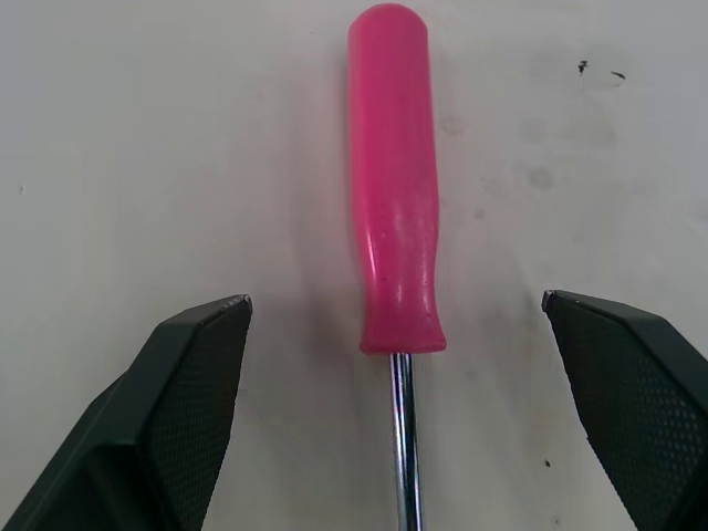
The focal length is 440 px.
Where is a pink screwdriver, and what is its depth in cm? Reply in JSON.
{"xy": [394, 176], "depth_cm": 10.3}
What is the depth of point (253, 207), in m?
0.112
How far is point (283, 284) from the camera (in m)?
0.108
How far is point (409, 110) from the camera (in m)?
0.107
